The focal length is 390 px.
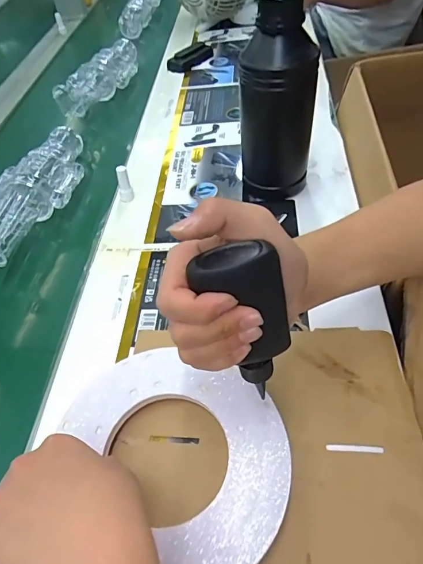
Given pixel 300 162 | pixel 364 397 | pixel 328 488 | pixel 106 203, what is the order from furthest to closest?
pixel 106 203 → pixel 300 162 → pixel 364 397 → pixel 328 488

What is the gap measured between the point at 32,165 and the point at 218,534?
1.659 ft

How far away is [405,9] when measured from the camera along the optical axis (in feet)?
3.744

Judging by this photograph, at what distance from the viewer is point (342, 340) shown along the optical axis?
383 millimetres

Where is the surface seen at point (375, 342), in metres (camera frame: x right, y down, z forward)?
(0.157, 0.058, 0.378)

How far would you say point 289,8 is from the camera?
1.248 ft

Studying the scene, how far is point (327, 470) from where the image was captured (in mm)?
311

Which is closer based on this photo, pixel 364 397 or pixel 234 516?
pixel 234 516

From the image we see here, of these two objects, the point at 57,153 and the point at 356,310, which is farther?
the point at 57,153

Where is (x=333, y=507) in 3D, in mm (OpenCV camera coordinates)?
(93, 173, 295)

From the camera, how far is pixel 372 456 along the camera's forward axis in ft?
1.035

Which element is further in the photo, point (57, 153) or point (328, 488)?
point (57, 153)

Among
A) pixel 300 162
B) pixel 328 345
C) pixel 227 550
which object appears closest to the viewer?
pixel 227 550

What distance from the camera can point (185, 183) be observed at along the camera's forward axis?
57.2 cm

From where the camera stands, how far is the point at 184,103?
725 millimetres

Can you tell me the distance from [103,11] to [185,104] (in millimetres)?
727

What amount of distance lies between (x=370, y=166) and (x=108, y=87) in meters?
0.539

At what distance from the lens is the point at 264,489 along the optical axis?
0.287m

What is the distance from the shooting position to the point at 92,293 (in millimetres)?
448

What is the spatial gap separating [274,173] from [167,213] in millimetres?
151

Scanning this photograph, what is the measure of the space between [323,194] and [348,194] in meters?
0.031

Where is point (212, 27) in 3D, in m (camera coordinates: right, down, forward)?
(0.002, -0.594, 0.931)

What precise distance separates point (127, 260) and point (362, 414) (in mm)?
309
